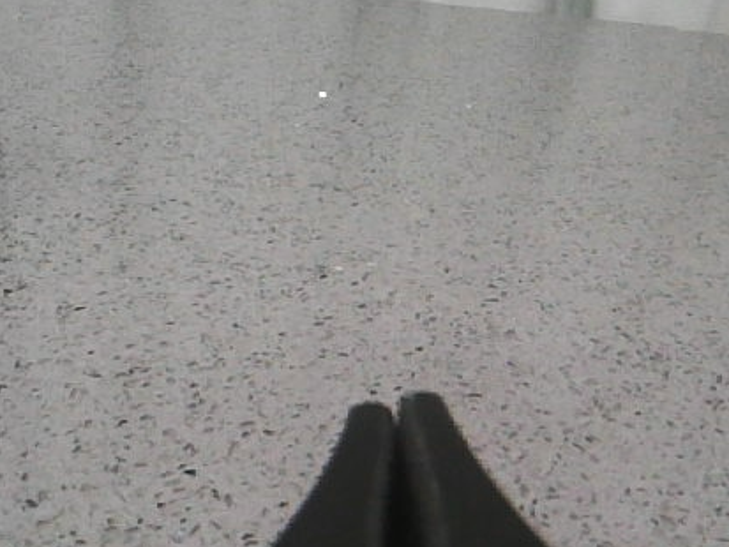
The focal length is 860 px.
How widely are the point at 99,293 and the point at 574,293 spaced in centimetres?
15.0

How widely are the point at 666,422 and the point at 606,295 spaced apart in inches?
2.41

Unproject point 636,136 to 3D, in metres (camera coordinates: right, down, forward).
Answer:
(0.131, -0.066, 0.411)

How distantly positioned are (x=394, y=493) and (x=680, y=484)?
0.483 feet

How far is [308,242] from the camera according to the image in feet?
0.98

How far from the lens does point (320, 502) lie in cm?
8.8

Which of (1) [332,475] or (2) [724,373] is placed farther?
(2) [724,373]

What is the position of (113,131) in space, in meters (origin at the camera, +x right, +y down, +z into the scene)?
(-0.105, -0.060, 0.364)

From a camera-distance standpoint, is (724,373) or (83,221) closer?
(724,373)

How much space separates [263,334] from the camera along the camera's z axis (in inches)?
9.96

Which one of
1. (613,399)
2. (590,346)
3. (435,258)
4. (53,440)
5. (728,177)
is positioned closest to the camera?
(53,440)

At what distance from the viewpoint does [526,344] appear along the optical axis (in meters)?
0.26

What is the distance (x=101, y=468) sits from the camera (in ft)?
0.68

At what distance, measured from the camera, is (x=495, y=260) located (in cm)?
29.9

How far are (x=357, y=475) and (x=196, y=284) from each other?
0.19 metres

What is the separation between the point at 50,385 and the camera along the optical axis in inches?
8.98

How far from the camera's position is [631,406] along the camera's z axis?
0.780 feet

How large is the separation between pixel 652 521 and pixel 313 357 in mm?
98

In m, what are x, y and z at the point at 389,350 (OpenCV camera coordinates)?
(0.007, 0.022, 0.251)

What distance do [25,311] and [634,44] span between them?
42.7cm

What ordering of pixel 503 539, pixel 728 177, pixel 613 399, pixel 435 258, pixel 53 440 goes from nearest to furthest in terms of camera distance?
pixel 503 539 → pixel 53 440 → pixel 613 399 → pixel 435 258 → pixel 728 177

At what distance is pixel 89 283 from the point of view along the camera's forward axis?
0.882ft

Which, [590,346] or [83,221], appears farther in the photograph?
[83,221]
